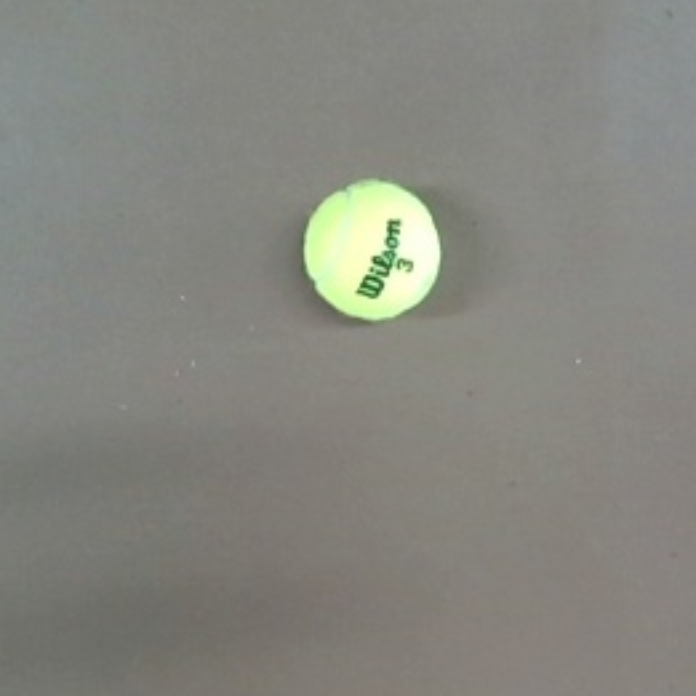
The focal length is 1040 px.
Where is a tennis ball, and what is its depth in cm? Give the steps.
Pixel: (374, 254)
Edge pixels: (341, 189), (402, 311)
Span in pixels = sqrt((402 - 341)^2 + (311 - 189)^2) = 136 px
Physical span ≈ 6.5 cm
Depth = focal length * physical span / span in pixels = 1040 * 6.5 / 136 = 49.7 cm
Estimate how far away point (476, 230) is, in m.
0.554
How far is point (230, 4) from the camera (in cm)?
52.7
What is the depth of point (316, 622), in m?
0.610
